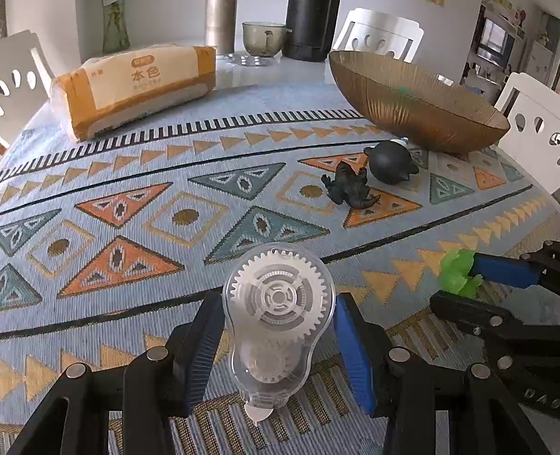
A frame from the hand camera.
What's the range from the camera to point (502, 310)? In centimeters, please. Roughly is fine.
Around 11 cm.

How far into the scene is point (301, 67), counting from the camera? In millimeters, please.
522 mm.

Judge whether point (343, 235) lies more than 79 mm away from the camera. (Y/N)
Y

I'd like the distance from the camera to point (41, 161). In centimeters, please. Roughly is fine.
It's 22 cm away.

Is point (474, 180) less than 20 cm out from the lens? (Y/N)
N

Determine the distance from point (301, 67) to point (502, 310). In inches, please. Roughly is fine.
Best guess: 22 in.

